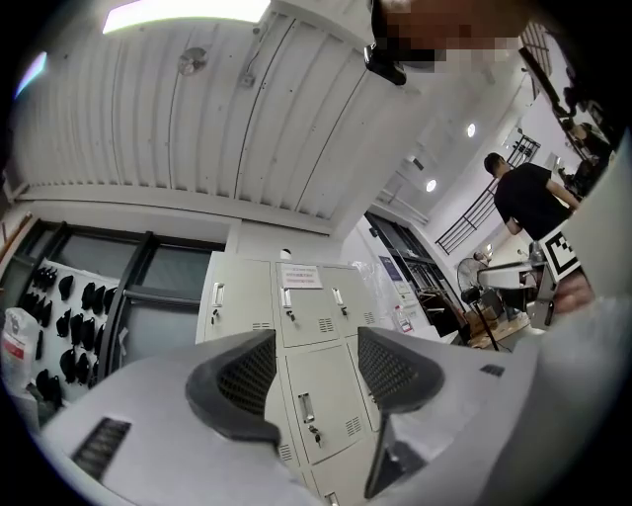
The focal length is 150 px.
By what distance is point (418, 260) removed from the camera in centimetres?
361.9

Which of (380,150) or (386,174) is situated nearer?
(380,150)

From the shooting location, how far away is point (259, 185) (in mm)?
1455

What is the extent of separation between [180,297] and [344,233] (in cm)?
194.6

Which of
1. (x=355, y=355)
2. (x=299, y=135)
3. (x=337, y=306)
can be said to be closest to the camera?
(x=355, y=355)

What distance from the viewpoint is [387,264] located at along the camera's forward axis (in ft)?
7.163

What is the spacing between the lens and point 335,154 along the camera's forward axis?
1.374m

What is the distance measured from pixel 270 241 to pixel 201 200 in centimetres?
86.9

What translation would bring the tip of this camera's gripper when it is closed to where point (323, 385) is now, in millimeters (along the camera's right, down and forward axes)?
(19, 459, 349)

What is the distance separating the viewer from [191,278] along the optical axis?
121.6 cm

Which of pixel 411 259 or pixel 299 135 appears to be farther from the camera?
pixel 411 259

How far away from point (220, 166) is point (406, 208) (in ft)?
18.385

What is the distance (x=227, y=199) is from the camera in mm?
1442

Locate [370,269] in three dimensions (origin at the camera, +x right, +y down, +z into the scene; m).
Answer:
(0.469, 0.143, 1.234)

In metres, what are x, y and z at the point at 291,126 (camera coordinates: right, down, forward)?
(-0.220, -1.132, 1.096)

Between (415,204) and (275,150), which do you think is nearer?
(275,150)

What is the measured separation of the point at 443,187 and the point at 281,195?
246.46 inches

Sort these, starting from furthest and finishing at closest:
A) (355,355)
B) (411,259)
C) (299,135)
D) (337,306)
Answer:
(411,259) → (299,135) → (337,306) → (355,355)

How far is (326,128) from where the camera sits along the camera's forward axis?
45.81 inches

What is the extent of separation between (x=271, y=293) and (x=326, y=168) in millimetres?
1406

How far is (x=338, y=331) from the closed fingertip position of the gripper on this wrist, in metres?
0.639

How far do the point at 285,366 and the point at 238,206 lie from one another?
155.2cm

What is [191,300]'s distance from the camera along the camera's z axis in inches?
39.58

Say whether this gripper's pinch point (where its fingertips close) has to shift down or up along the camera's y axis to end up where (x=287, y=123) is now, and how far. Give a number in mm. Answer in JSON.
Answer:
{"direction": "up", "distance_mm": 1204}

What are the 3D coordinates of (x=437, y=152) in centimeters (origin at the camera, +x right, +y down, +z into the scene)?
(384.3, -316.5, 338.7)

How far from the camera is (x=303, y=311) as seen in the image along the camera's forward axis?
2.144 feet

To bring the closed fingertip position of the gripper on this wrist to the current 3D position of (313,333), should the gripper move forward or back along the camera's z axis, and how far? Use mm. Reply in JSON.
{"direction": "forward", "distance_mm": 491}
